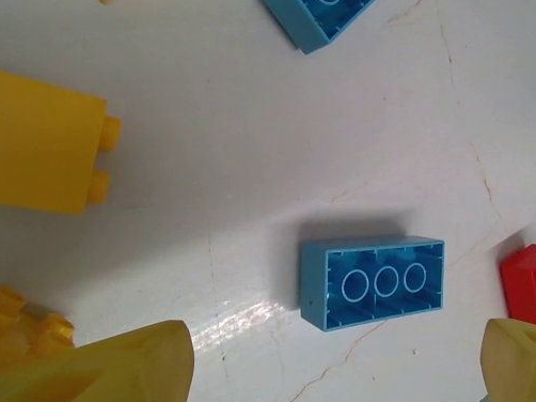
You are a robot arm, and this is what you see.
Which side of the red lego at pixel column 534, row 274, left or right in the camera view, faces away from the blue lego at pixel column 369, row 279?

right

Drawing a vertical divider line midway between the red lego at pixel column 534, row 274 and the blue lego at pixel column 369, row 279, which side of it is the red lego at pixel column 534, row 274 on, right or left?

right

